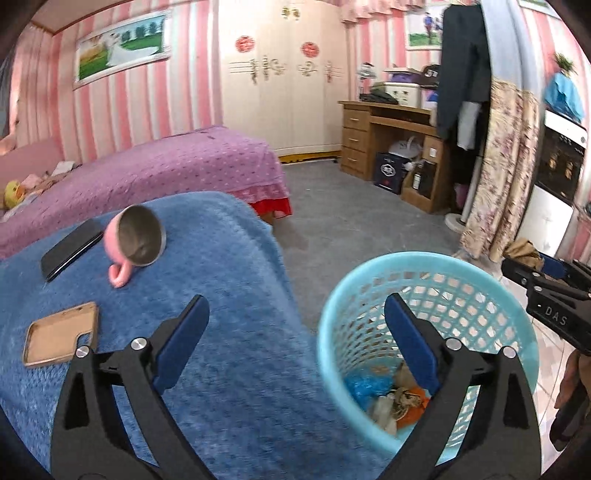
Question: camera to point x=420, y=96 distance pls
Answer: 5 feet

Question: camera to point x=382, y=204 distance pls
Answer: 5 feet

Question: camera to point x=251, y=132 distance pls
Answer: 7 feet

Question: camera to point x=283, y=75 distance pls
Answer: 7 feet

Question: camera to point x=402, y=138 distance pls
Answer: 6 feet

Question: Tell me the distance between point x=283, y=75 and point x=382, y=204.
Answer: 6 feet

